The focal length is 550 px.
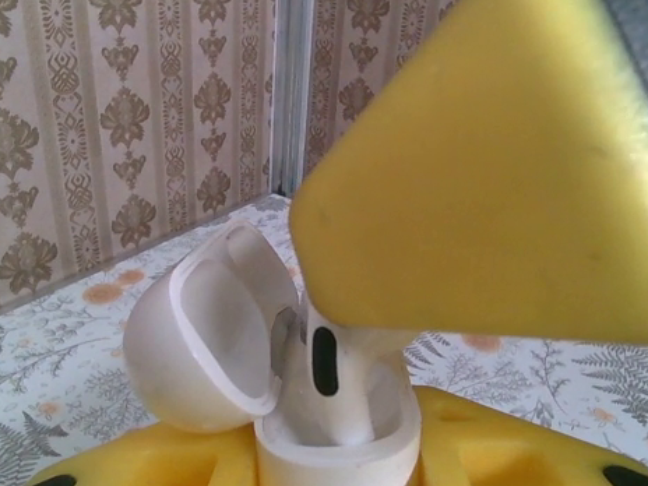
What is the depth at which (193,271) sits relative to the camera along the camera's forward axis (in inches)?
2.73

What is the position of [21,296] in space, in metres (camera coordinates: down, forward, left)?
(0.059, 0.607, 0.336)

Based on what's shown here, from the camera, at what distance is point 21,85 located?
1.735ft

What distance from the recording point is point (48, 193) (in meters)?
0.593

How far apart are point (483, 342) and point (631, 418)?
0.482 ft

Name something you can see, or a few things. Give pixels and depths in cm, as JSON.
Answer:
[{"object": "charging case", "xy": [331, 479], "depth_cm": 6.1}, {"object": "earbud", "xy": [327, 363], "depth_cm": 6.4}]

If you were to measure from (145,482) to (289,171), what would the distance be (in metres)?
0.849

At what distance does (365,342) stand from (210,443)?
2.4 cm

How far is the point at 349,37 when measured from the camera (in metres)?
0.766

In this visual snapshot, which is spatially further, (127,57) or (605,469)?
(127,57)

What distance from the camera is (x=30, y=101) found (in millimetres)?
542

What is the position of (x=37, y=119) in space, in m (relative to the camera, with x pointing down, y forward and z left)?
(-0.128, 0.554, 0.297)

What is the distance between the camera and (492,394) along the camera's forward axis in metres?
0.509

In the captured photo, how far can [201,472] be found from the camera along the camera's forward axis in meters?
0.068

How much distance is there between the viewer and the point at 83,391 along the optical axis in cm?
47.3

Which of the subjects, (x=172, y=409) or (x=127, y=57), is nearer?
(x=172, y=409)

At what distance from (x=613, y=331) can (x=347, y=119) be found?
2.636 ft

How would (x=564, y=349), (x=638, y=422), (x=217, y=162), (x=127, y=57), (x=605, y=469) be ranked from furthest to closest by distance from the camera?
(x=217, y=162), (x=127, y=57), (x=564, y=349), (x=638, y=422), (x=605, y=469)
